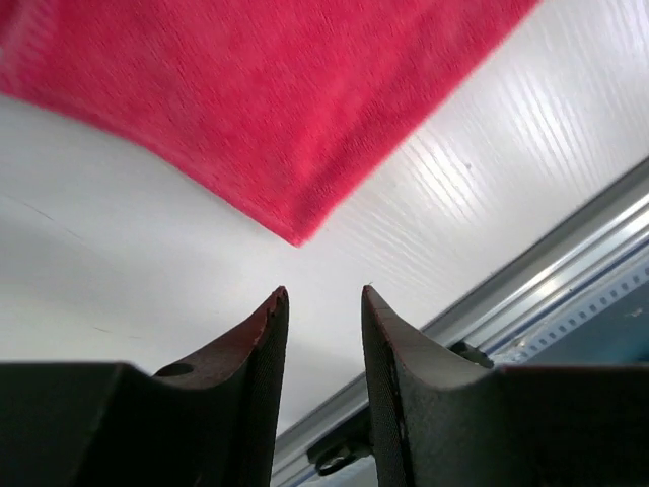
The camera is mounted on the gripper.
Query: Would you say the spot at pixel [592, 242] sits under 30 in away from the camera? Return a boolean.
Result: true
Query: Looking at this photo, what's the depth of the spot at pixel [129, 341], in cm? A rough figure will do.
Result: around 22 cm
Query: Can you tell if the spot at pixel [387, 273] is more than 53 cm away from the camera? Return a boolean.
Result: false
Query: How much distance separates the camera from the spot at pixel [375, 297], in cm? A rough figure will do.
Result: around 13 cm
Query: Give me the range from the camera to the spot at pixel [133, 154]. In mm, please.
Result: around 154 mm
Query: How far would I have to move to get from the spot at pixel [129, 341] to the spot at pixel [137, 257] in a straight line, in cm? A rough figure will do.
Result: around 6 cm
